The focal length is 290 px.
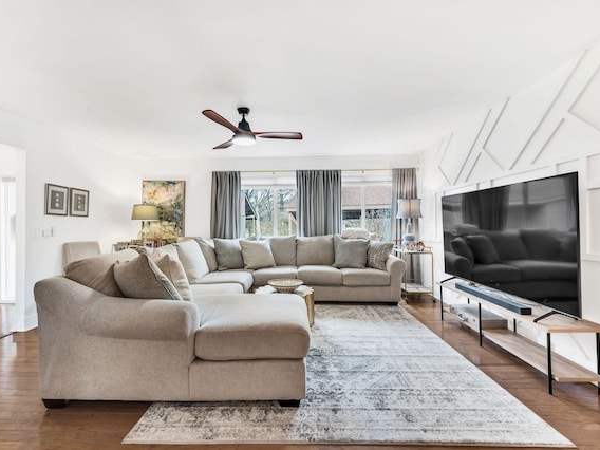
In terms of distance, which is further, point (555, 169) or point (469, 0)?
point (555, 169)

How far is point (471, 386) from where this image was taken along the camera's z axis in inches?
81.9

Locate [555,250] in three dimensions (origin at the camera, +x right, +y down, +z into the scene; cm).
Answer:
(179, 18, 214)

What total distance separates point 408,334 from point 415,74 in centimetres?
242

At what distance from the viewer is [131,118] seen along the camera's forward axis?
3290 mm

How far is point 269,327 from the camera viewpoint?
5.86 feet

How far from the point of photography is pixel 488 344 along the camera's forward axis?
9.28 feet

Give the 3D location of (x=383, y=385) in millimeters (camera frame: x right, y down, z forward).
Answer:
(582, 1118, 2078)

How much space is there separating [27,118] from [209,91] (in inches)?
93.5

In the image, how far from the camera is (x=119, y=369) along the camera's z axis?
1.74 meters

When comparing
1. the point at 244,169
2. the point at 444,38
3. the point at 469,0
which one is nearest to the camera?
the point at 469,0

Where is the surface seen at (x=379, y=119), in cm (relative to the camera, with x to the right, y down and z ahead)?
(93, -124, 351)

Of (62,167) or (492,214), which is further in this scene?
(62,167)

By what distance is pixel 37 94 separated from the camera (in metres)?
2.64

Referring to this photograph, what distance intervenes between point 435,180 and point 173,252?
3831mm

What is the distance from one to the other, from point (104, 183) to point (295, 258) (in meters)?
3.27

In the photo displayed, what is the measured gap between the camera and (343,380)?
212 cm

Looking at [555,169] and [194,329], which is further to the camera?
[555,169]

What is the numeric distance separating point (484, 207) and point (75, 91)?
393 cm

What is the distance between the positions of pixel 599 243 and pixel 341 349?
2016 millimetres

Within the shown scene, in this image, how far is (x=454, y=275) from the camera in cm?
343

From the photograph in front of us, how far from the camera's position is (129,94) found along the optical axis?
268cm

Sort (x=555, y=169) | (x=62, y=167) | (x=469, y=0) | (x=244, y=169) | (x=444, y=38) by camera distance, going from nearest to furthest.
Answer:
(x=469, y=0), (x=444, y=38), (x=555, y=169), (x=62, y=167), (x=244, y=169)
